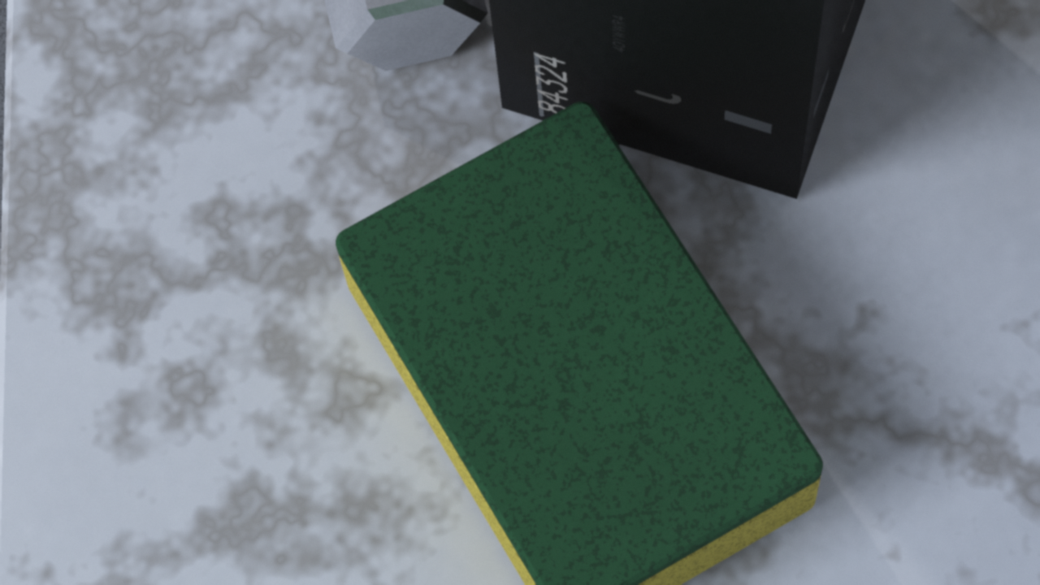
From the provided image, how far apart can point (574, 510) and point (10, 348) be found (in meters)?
0.141

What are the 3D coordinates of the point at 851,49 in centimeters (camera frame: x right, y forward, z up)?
(7.8, 63.9, 5.7)

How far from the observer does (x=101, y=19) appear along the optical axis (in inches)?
25.58

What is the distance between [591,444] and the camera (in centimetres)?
57.8

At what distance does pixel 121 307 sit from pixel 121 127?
4.5 cm

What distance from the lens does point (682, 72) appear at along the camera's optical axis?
0.583 m

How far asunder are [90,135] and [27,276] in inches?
1.47

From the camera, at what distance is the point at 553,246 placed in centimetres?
59.4

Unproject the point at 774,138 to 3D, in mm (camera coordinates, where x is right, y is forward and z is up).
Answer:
(56, 598, 34)

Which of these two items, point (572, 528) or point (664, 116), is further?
point (664, 116)

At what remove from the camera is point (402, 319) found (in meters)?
0.589

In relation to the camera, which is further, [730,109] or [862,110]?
[862,110]

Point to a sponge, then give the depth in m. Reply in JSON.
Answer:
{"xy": [578, 363], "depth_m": 0.584}

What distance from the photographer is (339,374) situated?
0.616 meters

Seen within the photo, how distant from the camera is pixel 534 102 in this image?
0.627 meters

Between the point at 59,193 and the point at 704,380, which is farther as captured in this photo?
the point at 59,193

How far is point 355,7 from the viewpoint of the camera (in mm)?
618

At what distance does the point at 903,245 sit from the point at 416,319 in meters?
0.116
